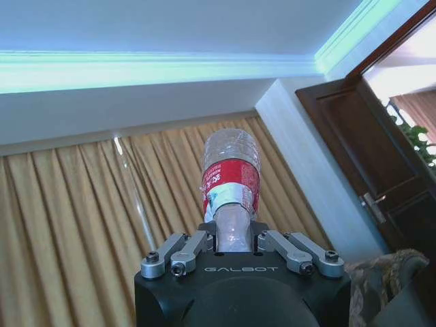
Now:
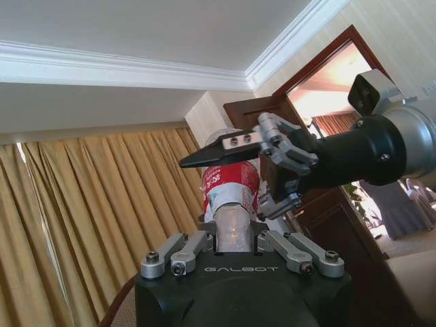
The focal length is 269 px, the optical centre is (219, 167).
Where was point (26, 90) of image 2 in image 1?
[125, 92]
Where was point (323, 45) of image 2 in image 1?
[407, 16]
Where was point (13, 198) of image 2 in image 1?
[115, 185]
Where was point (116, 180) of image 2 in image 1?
[194, 169]
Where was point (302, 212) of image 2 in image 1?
[383, 197]
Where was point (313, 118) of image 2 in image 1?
[390, 98]
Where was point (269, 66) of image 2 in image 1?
[341, 46]
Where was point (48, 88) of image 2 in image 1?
[142, 88]
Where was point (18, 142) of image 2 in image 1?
[116, 136]
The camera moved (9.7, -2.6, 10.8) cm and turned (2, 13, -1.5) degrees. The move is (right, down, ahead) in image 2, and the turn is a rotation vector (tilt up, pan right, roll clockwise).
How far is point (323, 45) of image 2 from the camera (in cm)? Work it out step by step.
Match in image 1: (407, 16)
Lens distortion: small
Without the rotation = (407, 16) rotated by (-2, -13, 1.5) degrees = (328, 48)
Shift in x = 328 − 323 = 5 px, too small to triangulate
Depth ≈ 242.4 cm
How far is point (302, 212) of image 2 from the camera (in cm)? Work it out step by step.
Match in image 1: (383, 197)
Lens distortion: small
Without the rotation = (383, 197) rotated by (-2, -13, 1.5) degrees = (308, 206)
Shift in x = 308 − 302 = 6 px, too small to triangulate
Depth ≈ 216.2 cm
